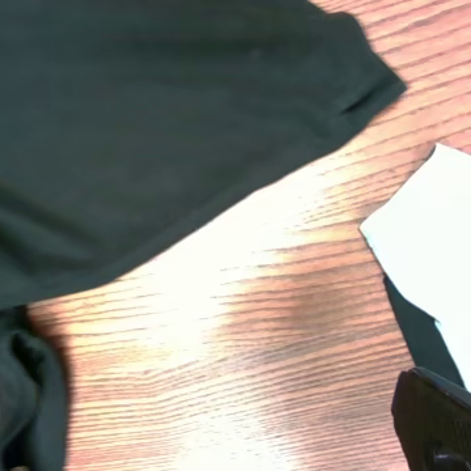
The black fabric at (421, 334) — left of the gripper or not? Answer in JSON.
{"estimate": false}

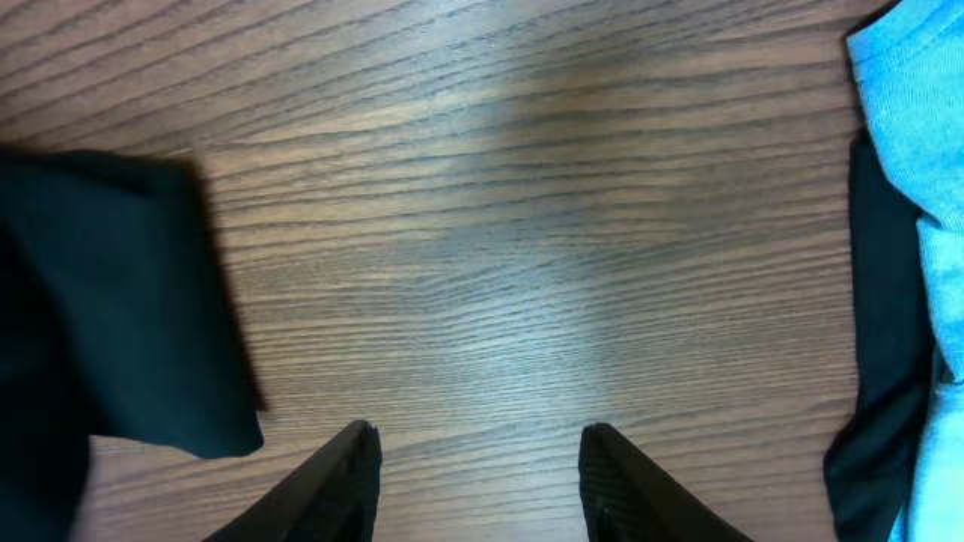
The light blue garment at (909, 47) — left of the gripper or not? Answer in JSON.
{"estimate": false}

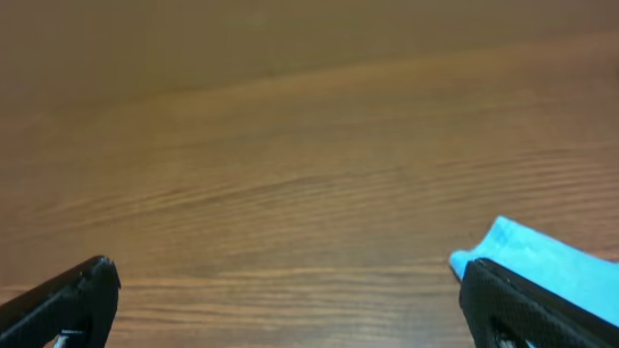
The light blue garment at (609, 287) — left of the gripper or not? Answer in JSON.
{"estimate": false}

